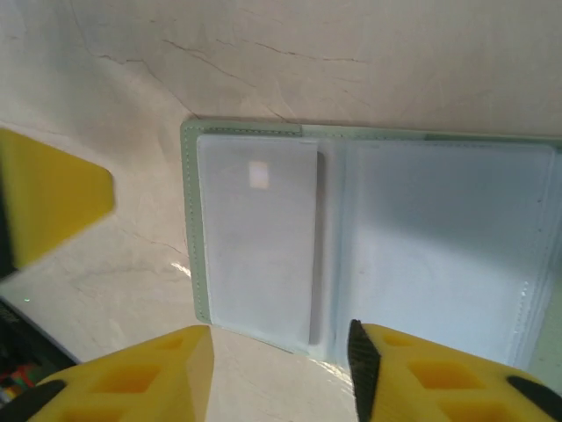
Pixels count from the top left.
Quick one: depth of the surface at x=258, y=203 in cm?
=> Approximately 14.9cm
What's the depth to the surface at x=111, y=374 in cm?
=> Approximately 6.8cm
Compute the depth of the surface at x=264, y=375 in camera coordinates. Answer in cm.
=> Approximately 18.3cm
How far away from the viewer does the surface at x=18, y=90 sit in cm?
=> Approximately 20.1cm
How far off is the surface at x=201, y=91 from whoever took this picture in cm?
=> Approximately 14.7cm
